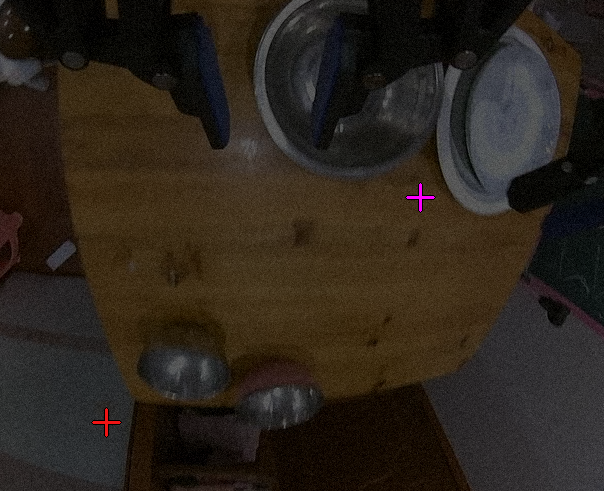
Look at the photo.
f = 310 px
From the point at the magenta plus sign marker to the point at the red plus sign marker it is 840 mm.
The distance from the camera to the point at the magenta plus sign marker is 324 mm.
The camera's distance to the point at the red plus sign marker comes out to 580 mm.
